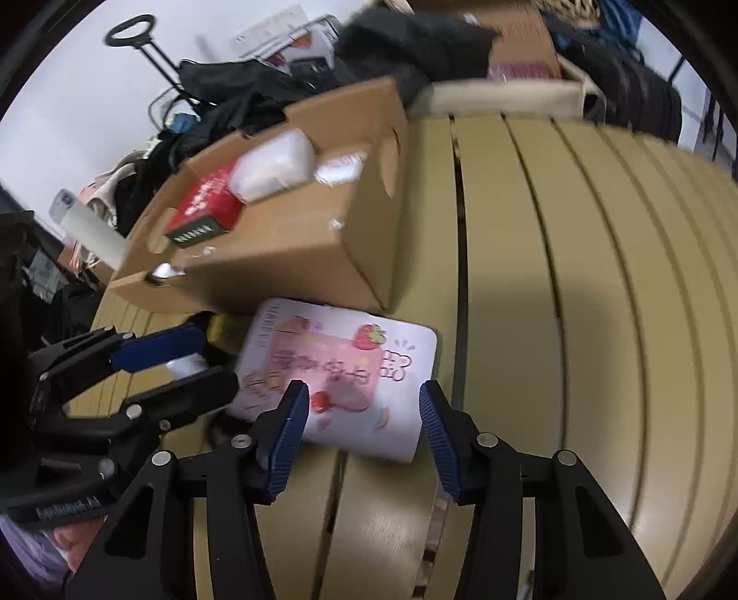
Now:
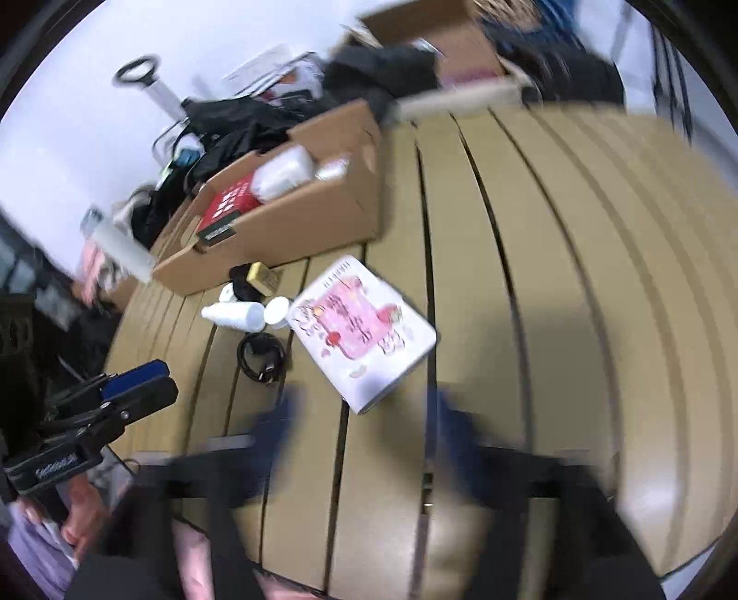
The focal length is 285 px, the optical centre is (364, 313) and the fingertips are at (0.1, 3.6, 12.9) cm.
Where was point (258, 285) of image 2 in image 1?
[223, 346]
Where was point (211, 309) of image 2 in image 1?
[173, 364]
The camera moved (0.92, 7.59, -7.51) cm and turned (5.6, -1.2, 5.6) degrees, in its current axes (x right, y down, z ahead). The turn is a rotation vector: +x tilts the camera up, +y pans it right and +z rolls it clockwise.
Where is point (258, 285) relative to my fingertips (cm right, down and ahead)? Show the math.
Same point in image 1: (223, 346)
Lens distortion: small
Corrected for the turn = (223, 346) rotated by (-5.6, 1.2, -5.6) degrees = (233, 388)
Parallax in y = 388 - 285 = 103 px
Pixels from centre = 388 - 313 = 75 px
Depth = (focal length * move down - pixels from centre * move ahead) / parallax = (285 * 7.59 - 75 * (-7.51)) / 103 = (2163.15 - (-563.25)) / 103 = 2726.4 / 103 = 26.5 cm
Right of the camera ≈ -10.3 cm
Down from the camera ≈ -2.7 cm
From the fingertips = (right, down, depth) - fingertips = (-10.3, -2.7, 26.5) - (0.1, 3.6, 12.9) = (-10.4, -6.3, 13.6) cm
Between the fingers? no
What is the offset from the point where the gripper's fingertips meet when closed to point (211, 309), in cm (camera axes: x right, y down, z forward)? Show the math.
Same point in image 1: (173, 364)
Lens distortion: too large to triangulate
Depth ≈ 27.0 cm
Right of the camera ≈ -16.1 cm
Down from the camera ≈ -0.4 cm
From the fingertips = (right, down, depth) - fingertips = (-16.1, -0.4, 27.0) - (0.1, 3.6, 12.9) = (-16.2, -4.0, 14.1) cm
Between the fingers? no
